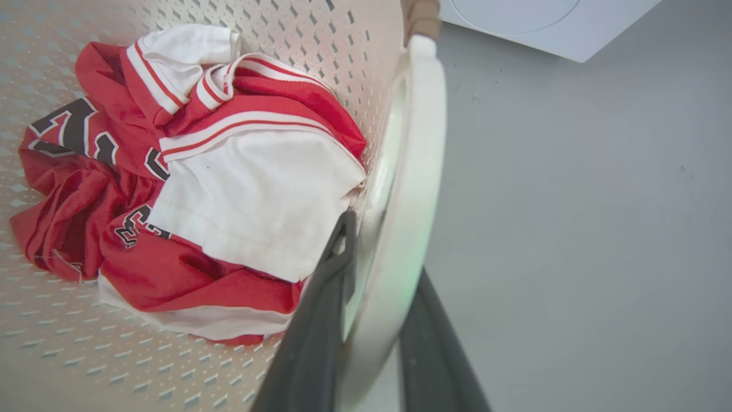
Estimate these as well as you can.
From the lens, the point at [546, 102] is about 24.6 cm away.
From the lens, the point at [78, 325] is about 16.9 cm away.
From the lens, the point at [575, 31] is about 24.8 cm away.
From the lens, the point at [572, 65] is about 24.8 cm away.
